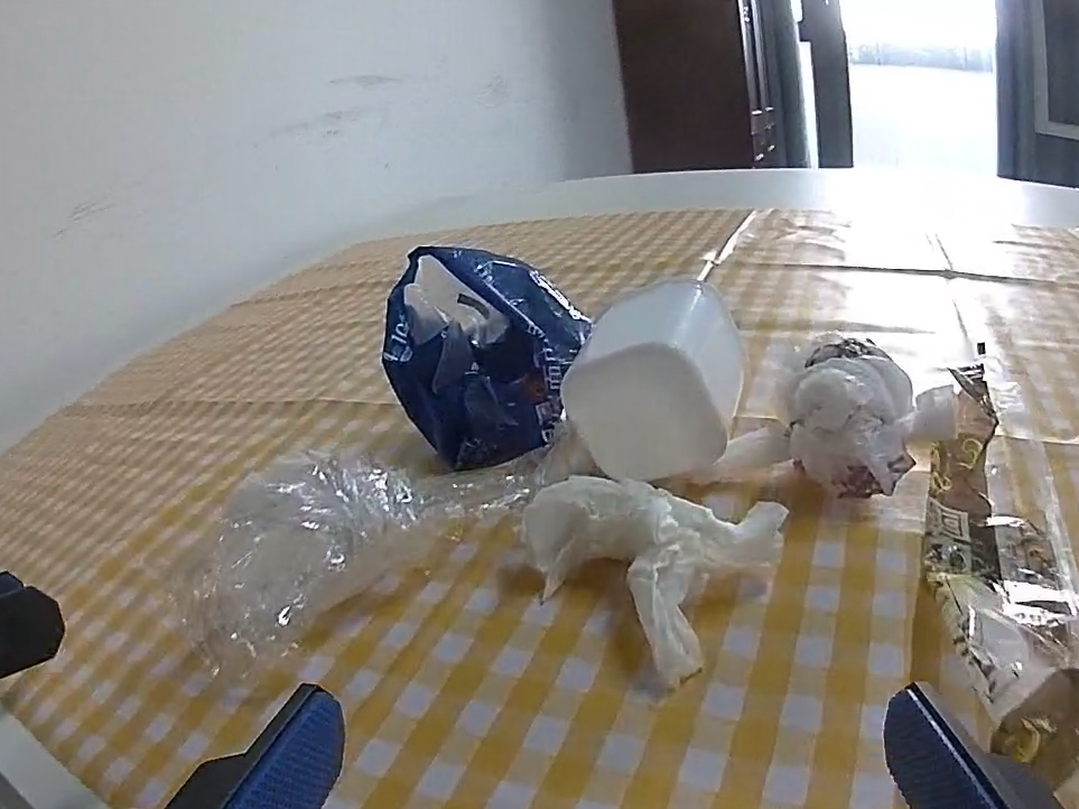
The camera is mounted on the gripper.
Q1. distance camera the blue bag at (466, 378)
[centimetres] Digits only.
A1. 30.3

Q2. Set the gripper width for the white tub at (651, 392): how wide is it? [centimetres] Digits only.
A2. 7.3

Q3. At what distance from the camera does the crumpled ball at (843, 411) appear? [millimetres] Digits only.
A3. 225

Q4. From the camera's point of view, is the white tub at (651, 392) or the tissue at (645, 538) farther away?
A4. white tub

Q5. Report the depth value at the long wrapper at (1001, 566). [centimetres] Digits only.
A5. 20.2

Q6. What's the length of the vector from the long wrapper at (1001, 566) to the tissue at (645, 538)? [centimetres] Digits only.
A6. 11.9

